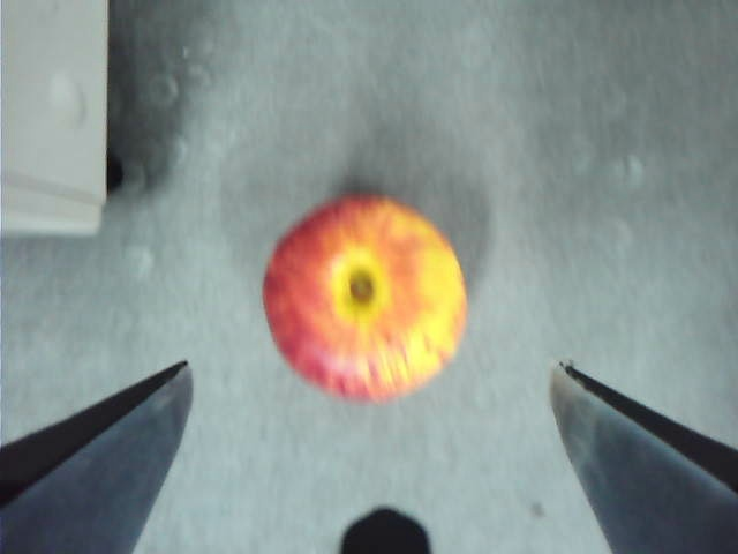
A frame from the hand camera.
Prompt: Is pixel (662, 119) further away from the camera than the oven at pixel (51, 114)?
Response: yes

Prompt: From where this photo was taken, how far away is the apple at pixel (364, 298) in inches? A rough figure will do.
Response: about 7 inches

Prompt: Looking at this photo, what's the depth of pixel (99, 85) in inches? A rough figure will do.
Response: about 8 inches

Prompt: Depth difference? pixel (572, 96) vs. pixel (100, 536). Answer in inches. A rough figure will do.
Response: about 6 inches

